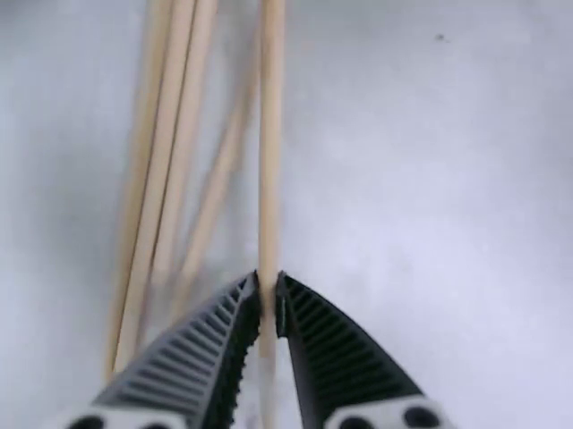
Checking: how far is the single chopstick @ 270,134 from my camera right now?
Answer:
12.0 cm
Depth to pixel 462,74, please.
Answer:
11.4 cm
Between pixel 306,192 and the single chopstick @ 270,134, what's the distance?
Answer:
2.2 cm
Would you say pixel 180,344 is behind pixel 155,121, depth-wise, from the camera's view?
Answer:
no
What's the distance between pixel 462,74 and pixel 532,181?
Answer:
4.1 cm
